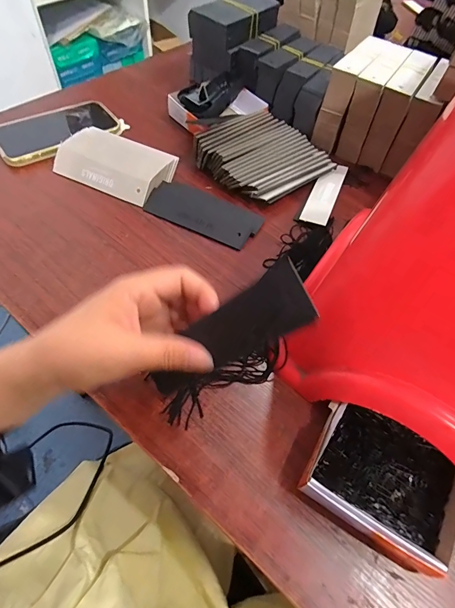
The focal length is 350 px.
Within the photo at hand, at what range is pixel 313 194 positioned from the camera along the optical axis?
17.56 inches

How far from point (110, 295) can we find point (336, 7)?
686 millimetres

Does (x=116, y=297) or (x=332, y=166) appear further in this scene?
(x=332, y=166)

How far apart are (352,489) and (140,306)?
201 millimetres

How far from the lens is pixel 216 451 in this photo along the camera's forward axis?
0.277 meters

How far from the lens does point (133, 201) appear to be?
41.7cm

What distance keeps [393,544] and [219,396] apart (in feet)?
0.509

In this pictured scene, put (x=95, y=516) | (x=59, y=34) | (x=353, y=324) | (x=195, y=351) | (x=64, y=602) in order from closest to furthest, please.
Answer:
(x=195, y=351)
(x=353, y=324)
(x=64, y=602)
(x=95, y=516)
(x=59, y=34)

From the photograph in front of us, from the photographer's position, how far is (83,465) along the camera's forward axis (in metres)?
0.479

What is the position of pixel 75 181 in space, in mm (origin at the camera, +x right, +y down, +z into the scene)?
(-185, -148, 431)

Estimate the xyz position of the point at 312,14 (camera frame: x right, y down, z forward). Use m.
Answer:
(0.153, -0.519, 0.635)

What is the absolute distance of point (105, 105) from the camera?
504mm

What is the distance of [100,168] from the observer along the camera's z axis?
0.419 m

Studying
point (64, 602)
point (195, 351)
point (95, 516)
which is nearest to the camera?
point (195, 351)

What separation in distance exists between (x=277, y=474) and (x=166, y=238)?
0.859ft

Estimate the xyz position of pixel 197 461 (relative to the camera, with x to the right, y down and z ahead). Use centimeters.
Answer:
(-2.3, 12.1, 27.1)

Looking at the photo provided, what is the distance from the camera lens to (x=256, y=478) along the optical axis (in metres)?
0.268

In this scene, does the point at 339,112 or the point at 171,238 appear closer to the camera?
the point at 171,238

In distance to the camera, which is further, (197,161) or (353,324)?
(197,161)

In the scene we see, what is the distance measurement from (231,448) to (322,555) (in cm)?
9.2

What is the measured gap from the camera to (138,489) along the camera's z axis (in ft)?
1.397

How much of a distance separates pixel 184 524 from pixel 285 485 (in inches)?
8.61

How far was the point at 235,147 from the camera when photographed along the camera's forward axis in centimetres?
44.0
